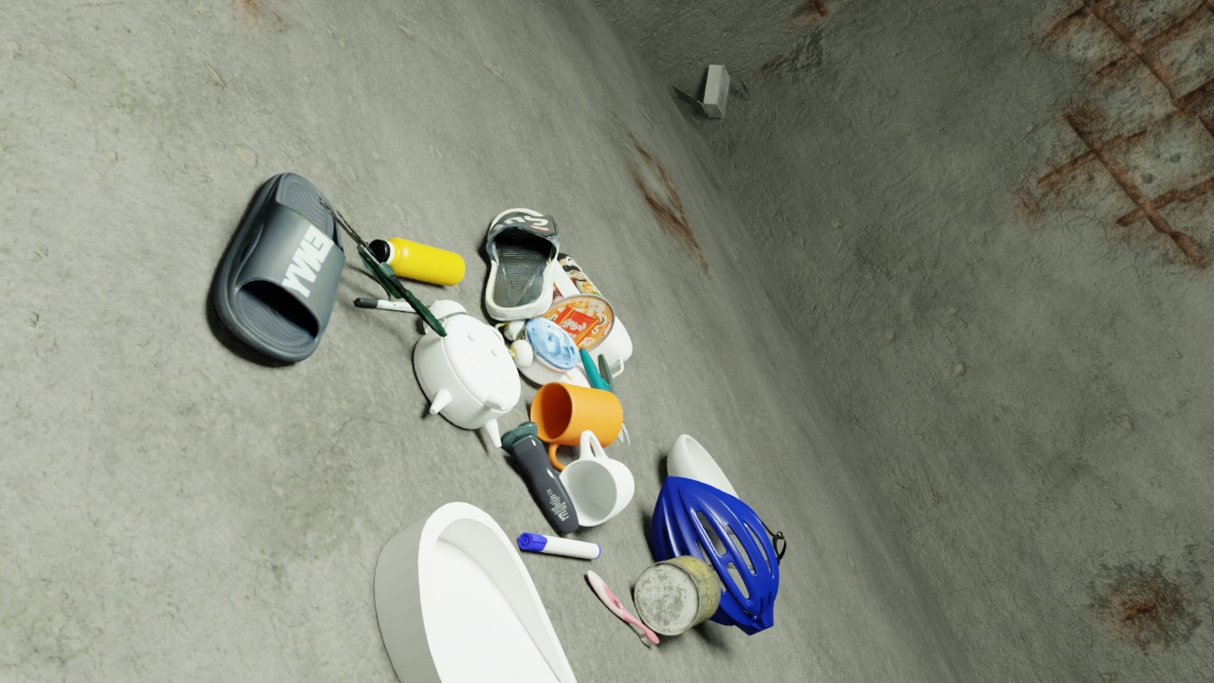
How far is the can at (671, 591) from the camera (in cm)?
110.7
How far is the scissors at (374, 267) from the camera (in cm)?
90.9
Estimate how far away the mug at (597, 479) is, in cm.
109.0
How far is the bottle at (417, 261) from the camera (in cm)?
104.3
